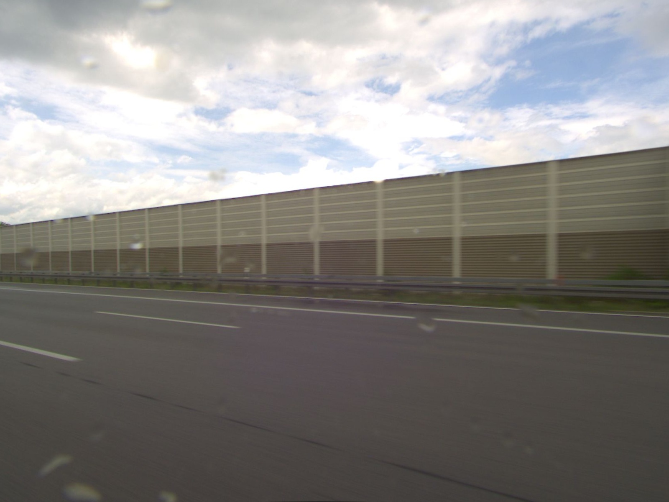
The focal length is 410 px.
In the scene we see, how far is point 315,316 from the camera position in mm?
11868

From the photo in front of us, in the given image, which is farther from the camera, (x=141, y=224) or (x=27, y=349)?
(x=141, y=224)

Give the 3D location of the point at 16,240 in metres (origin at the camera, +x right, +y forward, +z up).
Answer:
(-35.39, 44.28, 1.14)

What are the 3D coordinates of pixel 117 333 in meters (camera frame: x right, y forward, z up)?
(-4.75, 8.77, -1.73)

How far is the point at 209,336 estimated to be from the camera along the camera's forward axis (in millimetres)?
8396

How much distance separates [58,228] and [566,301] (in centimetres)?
4347

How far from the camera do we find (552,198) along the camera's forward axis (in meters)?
18.0

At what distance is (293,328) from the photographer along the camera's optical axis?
9.58m

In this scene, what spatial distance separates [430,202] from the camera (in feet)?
68.3

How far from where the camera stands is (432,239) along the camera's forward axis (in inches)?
809

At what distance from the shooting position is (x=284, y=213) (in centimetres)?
2539

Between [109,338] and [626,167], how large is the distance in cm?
1901

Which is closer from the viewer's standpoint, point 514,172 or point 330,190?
point 514,172

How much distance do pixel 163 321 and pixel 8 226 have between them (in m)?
48.4

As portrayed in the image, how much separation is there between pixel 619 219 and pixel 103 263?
120 ft

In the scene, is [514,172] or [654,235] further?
[514,172]

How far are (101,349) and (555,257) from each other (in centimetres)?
1745

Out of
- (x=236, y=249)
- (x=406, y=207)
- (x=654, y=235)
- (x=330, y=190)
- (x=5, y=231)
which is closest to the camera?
(x=654, y=235)

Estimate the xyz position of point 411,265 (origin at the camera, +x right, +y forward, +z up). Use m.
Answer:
(3.91, 21.07, -0.68)

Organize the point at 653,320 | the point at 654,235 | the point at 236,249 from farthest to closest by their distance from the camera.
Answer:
the point at 236,249
the point at 654,235
the point at 653,320

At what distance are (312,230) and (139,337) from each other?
16.5 m

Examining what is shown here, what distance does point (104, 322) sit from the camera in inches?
407

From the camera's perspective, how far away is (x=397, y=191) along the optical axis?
2164cm
